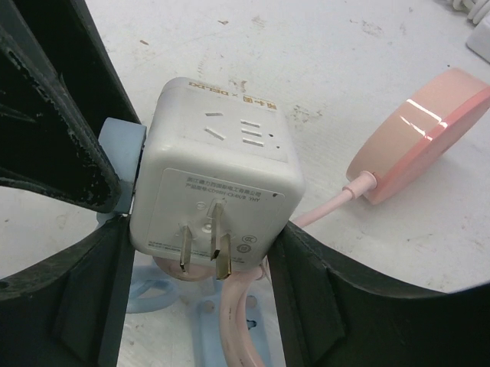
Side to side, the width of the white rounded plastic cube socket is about 5.4 centimetres.
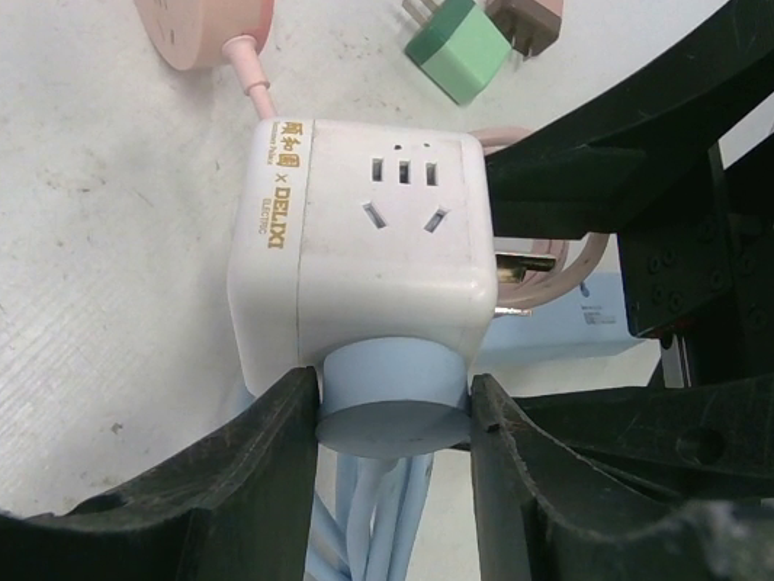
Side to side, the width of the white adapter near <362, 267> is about 5.6 centimetres.
